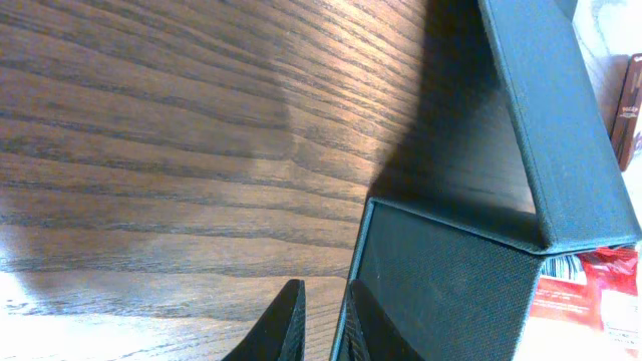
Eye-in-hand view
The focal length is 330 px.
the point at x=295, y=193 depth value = 0.140 m.
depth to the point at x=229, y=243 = 0.126 m.
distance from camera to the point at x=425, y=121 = 0.186 m.
